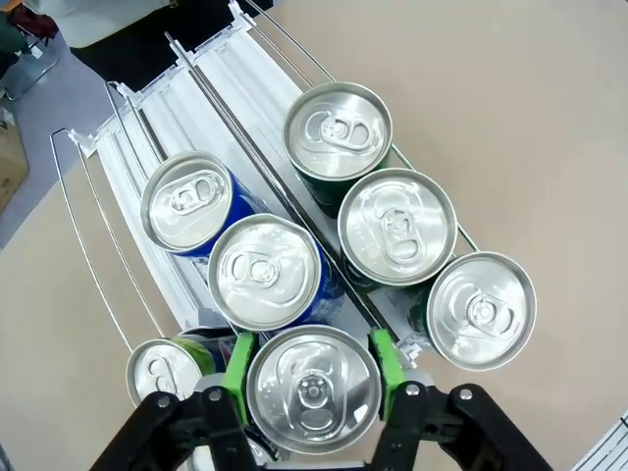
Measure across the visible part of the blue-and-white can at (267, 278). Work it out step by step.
True size ≈ 5.1 cm
Endpoints: (216, 304), (321, 252)
Apparent size = √((321 − 216)² + (304 − 252)²) = 117 px
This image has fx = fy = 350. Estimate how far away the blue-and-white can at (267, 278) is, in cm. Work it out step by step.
Depth = focal length × true size ÷ apparent size = 350 × 5.1 ÷ 117 = 15.3 cm
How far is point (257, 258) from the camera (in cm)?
14.9
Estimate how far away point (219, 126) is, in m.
0.319
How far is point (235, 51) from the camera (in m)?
0.331
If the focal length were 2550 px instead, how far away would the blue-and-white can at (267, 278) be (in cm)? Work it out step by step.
Depth = focal length × true size ÷ apparent size = 2550 × 5.1 ÷ 117 = 111.2 cm
